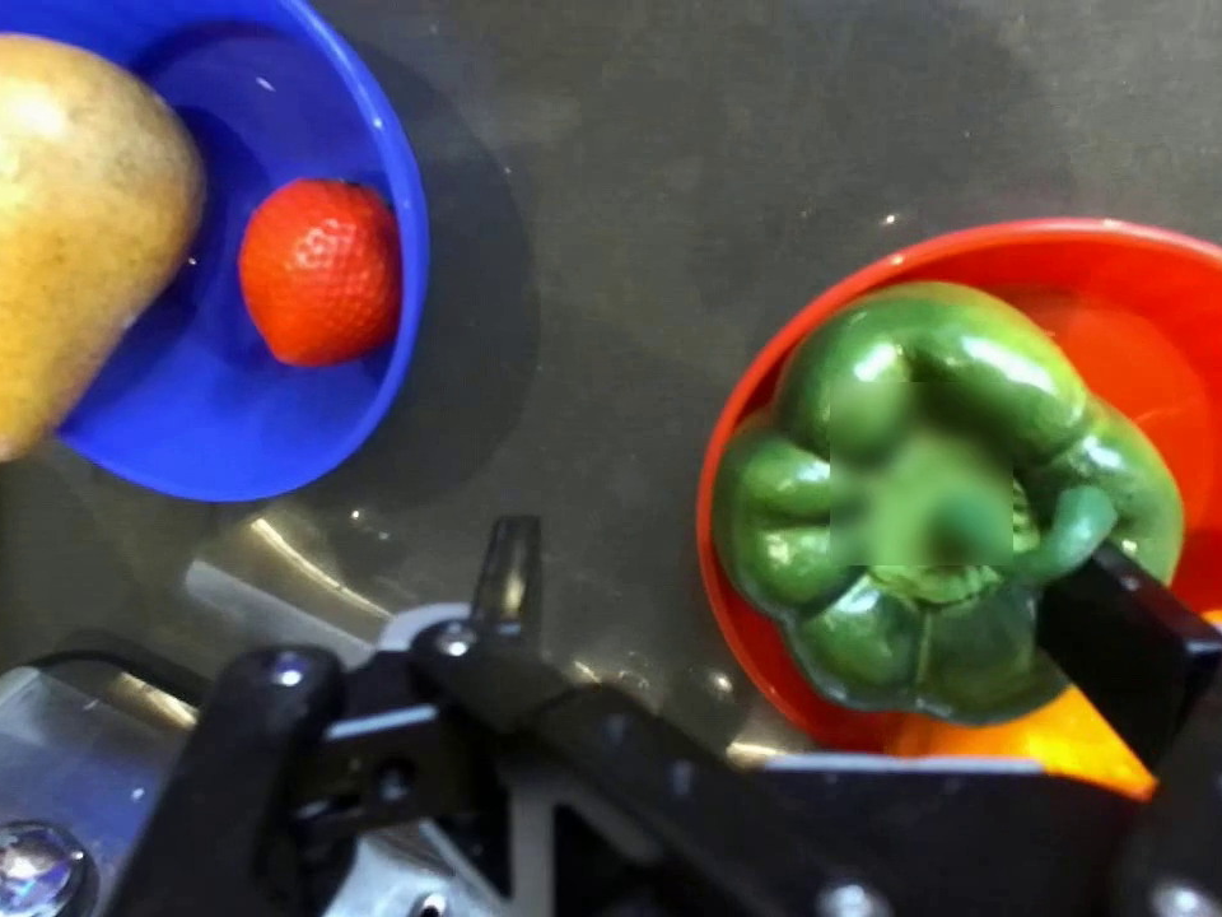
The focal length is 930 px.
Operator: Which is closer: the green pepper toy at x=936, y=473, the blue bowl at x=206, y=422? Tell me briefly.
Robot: The green pepper toy, it seems.
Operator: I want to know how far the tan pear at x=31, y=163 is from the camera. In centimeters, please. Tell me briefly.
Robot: 20.0 cm.
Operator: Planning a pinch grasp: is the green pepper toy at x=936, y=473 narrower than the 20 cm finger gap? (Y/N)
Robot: Y
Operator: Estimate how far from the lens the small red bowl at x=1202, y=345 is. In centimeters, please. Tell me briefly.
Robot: Roughly 20.6 cm from the viewpoint.
